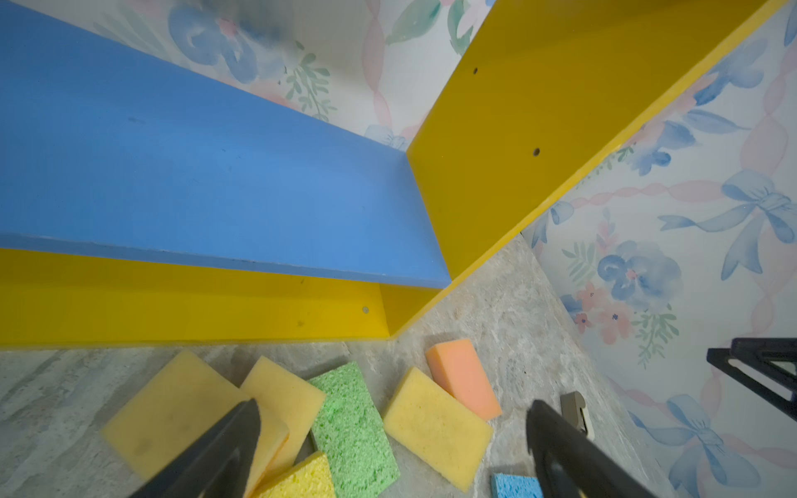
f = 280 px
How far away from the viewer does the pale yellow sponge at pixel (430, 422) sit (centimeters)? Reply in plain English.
The camera is separated from the pale yellow sponge at pixel (430, 422) by 31.2 centimeters.
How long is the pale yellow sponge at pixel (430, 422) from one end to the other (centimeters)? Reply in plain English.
The span of the pale yellow sponge at pixel (430, 422) along its longest direction is 11.9 centimeters.
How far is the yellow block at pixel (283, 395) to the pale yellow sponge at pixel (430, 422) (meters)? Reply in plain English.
The yellow block at pixel (283, 395) and the pale yellow sponge at pixel (430, 422) are 0.163 meters apart.
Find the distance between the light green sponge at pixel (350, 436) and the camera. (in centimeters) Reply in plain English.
The camera sees the light green sponge at pixel (350, 436) at a depth of 27.6 centimeters.
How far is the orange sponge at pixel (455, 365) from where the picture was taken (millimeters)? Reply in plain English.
The estimated depth of the orange sponge at pixel (455, 365) from the camera is 377 millimeters.
